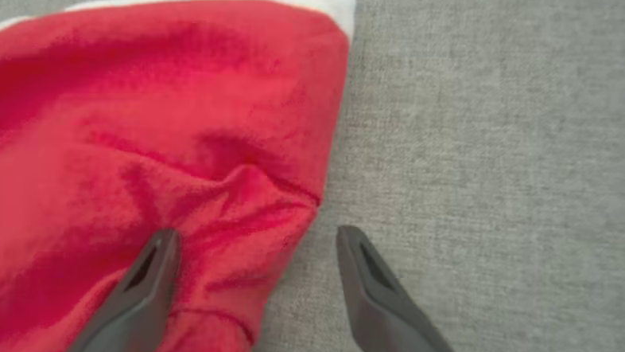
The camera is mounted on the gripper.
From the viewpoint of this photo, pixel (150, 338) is 0.076 meters away.
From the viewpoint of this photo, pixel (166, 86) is 0.107 meters away.
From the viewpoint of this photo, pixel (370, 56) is 0.142 meters away.
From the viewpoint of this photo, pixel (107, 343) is 0.064 meters away.
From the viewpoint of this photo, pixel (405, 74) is 0.138 meters away.
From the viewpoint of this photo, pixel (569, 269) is 0.110 meters away.
